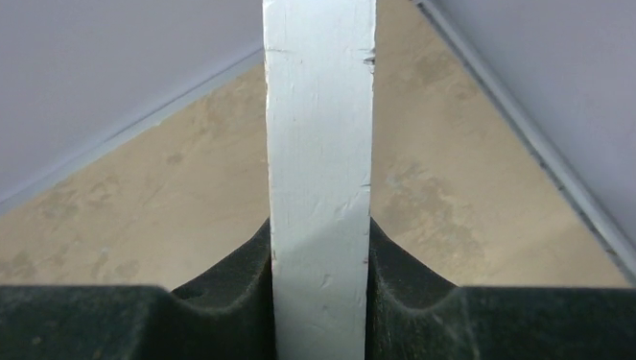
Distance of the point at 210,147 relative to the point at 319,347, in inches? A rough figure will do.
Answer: 21 inches
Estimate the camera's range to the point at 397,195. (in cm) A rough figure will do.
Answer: 50 centimeters
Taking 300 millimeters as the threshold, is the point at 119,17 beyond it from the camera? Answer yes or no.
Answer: yes
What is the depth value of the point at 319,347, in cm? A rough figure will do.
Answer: 9 centimeters
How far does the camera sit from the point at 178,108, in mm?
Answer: 621 millimeters
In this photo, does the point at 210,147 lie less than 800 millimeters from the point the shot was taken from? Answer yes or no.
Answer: yes
